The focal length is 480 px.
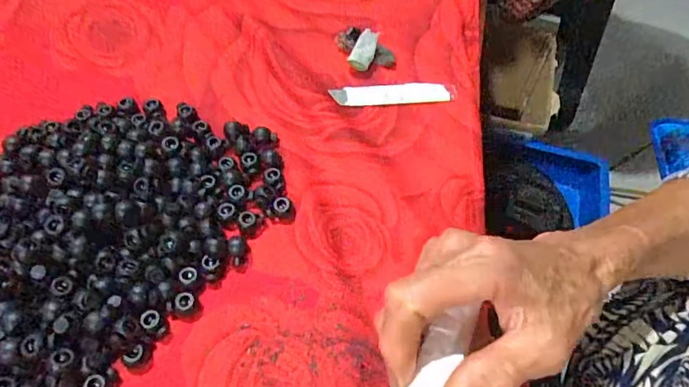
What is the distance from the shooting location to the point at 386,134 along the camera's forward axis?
0.392m

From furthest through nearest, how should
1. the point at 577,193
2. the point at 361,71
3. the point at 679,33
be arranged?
1. the point at 679,33
2. the point at 577,193
3. the point at 361,71

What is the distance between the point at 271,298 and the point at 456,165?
175 millimetres

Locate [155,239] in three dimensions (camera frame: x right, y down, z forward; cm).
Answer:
(-12.4, 3.0, 31.7)

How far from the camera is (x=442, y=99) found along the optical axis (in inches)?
16.46

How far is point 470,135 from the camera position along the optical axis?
15.56 inches

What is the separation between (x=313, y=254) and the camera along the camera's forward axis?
1.081ft

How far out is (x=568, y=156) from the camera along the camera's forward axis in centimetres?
72.1

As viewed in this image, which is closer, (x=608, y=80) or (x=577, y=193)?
(x=577, y=193)

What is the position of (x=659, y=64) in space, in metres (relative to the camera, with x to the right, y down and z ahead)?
(0.963, -0.394, 1.479)

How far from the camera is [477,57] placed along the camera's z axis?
44.4cm

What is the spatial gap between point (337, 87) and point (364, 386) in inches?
9.62

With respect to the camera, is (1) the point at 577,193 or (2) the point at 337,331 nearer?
(2) the point at 337,331

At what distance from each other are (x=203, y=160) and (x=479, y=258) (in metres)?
0.225

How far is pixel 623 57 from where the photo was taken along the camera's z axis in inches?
56.48

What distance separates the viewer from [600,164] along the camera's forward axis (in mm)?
709

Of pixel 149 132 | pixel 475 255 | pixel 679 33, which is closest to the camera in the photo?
pixel 475 255

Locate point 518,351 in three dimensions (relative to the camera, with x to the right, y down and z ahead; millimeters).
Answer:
(74, 68, 207)

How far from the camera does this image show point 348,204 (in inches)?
13.91

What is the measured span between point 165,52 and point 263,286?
246mm

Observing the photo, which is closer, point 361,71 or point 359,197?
point 359,197

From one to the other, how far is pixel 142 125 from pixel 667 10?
148.0 cm

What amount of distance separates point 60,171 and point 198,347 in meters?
0.150
